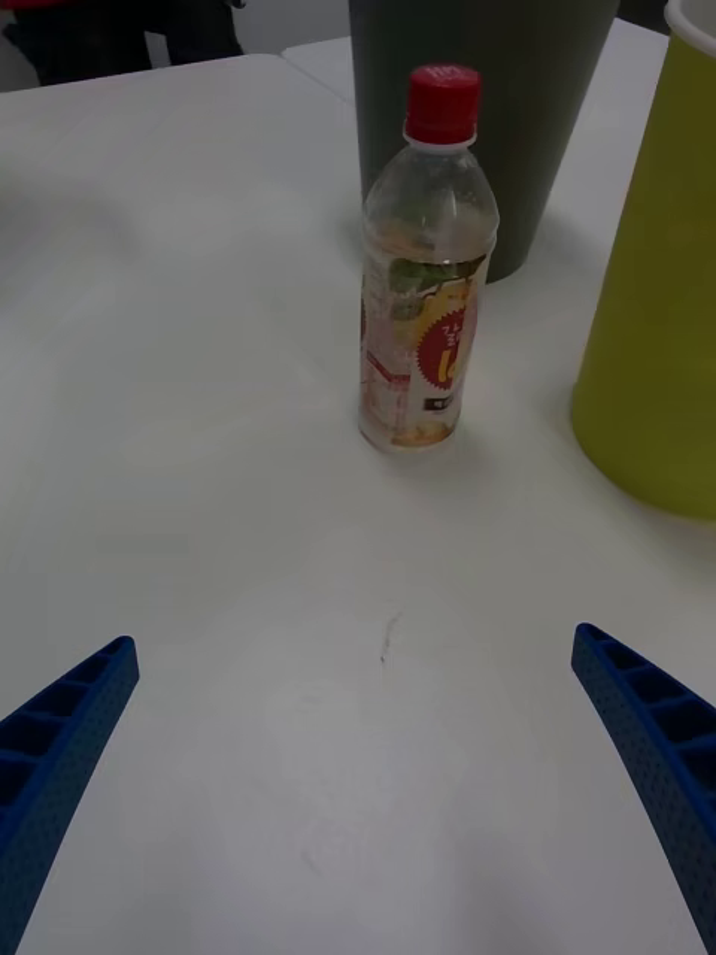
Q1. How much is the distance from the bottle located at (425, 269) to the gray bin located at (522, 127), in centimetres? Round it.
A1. roughly 21 centimetres

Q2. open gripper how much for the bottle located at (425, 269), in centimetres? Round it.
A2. About 6 centimetres.

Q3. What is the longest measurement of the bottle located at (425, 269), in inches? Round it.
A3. My estimate is 8 inches.

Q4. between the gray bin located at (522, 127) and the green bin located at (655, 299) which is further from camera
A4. The gray bin, by depth.

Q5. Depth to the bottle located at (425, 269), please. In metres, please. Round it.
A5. 0.28 metres from the camera.

